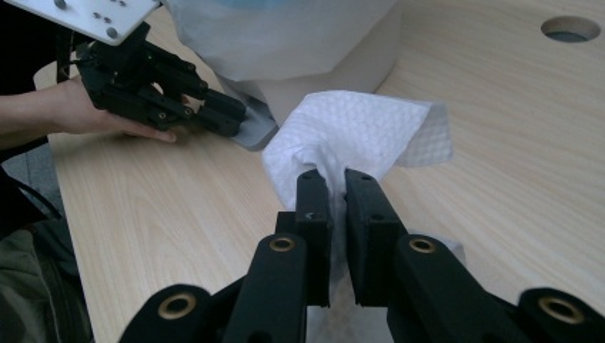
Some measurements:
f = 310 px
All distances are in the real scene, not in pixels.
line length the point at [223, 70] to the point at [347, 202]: 0.187 metres
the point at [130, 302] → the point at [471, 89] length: 0.352 metres
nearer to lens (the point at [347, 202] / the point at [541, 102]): the point at [347, 202]
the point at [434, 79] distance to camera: 0.315 metres
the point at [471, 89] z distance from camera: 0.297 metres
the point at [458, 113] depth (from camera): 0.284 metres
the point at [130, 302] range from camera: 0.240 metres
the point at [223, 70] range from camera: 0.244 metres
